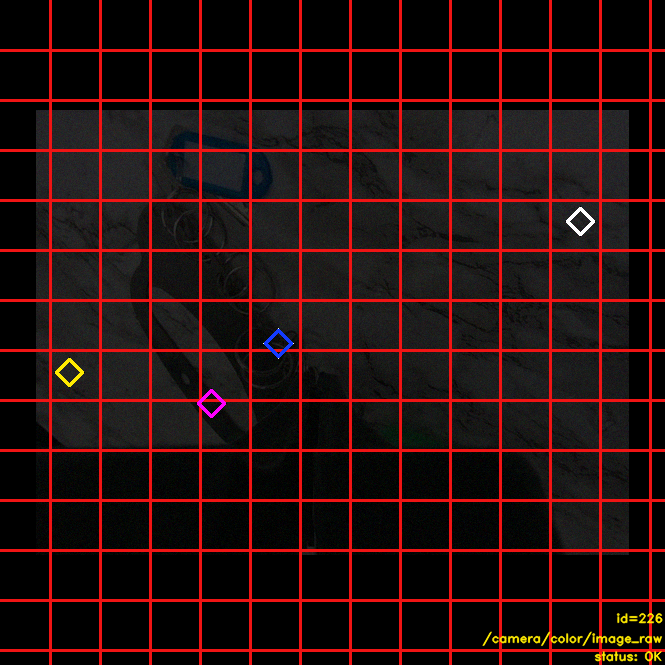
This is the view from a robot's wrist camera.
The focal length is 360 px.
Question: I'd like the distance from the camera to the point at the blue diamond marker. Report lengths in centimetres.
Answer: 17.3 centimeters

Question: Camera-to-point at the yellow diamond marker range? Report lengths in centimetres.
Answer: 25.8 centimeters

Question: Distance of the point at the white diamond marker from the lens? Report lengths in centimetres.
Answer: 11.2 centimeters

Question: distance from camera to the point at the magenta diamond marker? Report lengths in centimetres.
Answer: 20.8 centimeters

